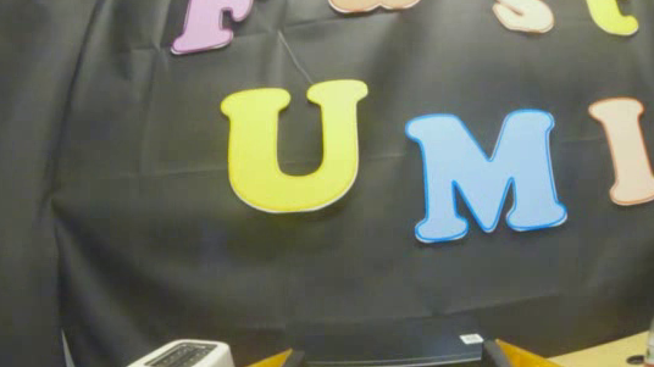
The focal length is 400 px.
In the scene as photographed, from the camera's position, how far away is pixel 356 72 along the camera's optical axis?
98.9 cm

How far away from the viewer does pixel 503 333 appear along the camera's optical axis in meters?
0.79

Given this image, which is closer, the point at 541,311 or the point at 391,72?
the point at 541,311

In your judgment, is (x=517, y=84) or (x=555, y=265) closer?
(x=555, y=265)

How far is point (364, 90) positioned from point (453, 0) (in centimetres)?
47.0

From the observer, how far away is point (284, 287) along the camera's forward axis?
2.874ft

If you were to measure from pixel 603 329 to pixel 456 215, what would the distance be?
53.7 centimetres

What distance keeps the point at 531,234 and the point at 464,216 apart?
17.7cm

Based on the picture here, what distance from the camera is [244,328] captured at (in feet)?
2.83

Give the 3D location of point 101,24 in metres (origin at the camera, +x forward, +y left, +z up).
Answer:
(1.109, 0.820, 0.616)

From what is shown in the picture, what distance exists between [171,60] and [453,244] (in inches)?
38.54

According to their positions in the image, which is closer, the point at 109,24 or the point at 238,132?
the point at 238,132

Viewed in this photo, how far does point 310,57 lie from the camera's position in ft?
3.34

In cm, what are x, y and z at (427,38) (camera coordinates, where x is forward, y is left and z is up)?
(99.7, -27.1, 46.3)

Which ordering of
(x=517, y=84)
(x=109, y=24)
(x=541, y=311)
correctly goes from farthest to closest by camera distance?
(x=109, y=24), (x=517, y=84), (x=541, y=311)

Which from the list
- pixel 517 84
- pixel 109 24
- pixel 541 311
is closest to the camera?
pixel 541 311

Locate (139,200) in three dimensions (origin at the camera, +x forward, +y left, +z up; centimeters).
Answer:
(93.8, 49.2, -5.1)

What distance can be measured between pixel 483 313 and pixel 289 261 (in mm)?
474

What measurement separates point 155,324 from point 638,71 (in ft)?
5.41

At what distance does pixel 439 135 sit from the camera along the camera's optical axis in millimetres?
924

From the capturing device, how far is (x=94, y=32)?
42.76 inches

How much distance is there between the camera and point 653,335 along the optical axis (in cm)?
40.4

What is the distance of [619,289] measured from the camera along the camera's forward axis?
765 mm
